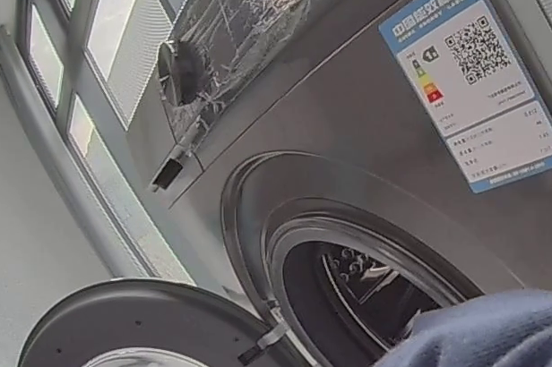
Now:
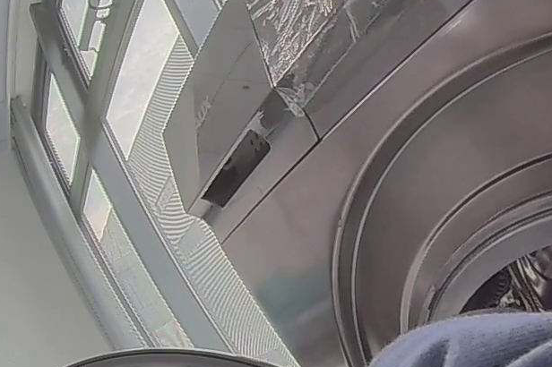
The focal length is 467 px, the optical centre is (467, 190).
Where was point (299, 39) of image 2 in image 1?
[184, 122]
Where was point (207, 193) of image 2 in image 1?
[155, 181]
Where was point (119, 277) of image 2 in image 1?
[106, 193]
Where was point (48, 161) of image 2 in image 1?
[34, 85]
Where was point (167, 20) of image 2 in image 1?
out of view
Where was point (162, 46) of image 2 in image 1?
out of view
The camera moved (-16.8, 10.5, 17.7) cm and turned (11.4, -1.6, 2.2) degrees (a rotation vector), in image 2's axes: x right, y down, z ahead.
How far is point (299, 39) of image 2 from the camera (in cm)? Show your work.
Match in image 1: (184, 122)
Lens distortion: too large to triangulate
Estimated depth ≈ 23.2 cm
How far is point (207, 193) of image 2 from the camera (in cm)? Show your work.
Match in image 1: (155, 181)
Lens distortion: too large to triangulate
Estimated depth ≈ 34.8 cm
